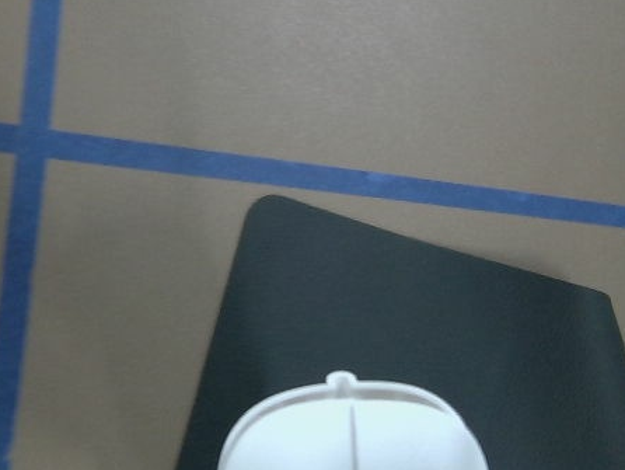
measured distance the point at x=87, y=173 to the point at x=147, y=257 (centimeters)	3.5
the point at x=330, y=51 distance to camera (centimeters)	25.8
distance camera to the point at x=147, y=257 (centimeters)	22.7
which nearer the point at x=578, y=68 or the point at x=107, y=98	point at x=107, y=98
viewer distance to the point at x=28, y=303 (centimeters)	21.3
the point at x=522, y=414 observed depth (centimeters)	25.7
